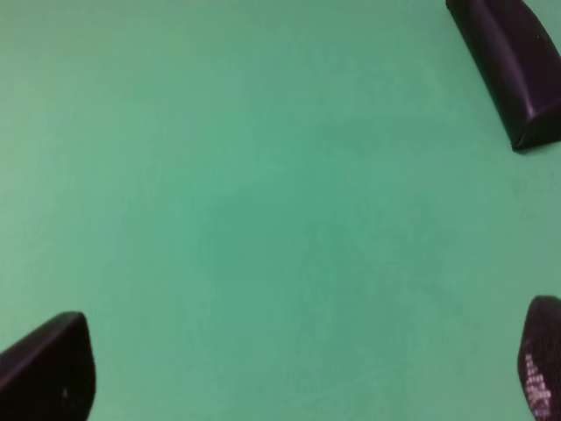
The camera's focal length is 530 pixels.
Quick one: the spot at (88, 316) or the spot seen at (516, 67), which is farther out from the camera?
The spot seen at (516, 67) is the farther one.
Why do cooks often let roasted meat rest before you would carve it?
Resting lets the juices settle back into the meat so that less runs out when it's cut.
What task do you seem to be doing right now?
You seem to be positioning your gripper over a surface, perhaps to reach for an object, but the exact task isn't clear.
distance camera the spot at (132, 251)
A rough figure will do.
About 391 millimetres.
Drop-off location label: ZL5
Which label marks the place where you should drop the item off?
ZL5
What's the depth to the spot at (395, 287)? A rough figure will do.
Its depth is about 371 millimetres.
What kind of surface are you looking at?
It's a plain, mostly empty green surface.
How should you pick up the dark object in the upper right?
Line your gripper up with its long edges and squeeze gently across its narrow width.
